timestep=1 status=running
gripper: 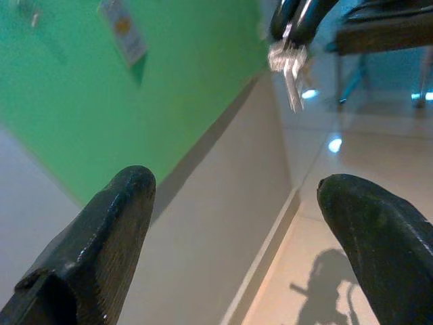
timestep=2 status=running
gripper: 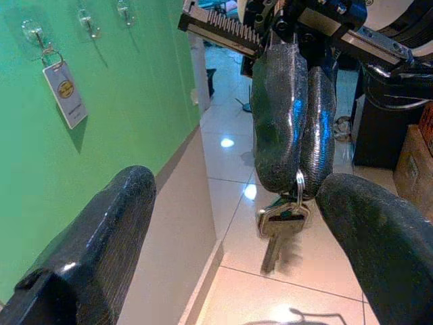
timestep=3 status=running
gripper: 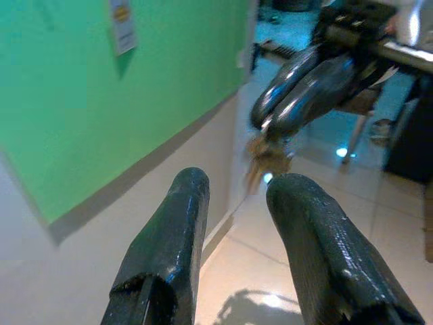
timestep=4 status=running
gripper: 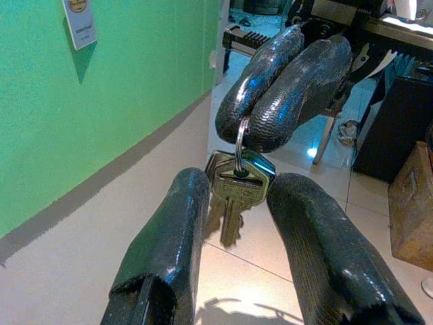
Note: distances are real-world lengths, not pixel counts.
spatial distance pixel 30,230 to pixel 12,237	0.02 m
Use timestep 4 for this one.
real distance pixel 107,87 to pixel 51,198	0.17 m
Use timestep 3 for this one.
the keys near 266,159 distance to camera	0.15 m
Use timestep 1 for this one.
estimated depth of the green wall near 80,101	0.30 m
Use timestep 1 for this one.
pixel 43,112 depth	0.28 m
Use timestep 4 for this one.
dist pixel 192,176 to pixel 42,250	0.40 m
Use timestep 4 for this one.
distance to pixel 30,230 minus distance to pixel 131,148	-0.15 m
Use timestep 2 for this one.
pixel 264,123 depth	0.11 m
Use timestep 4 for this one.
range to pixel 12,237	0.33 m
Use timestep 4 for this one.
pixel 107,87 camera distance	0.39 m
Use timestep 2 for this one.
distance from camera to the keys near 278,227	0.11 m
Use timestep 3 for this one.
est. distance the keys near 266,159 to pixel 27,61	0.26 m
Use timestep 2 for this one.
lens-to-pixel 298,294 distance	0.93 m
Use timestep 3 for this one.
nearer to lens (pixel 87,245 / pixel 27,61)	pixel 27,61
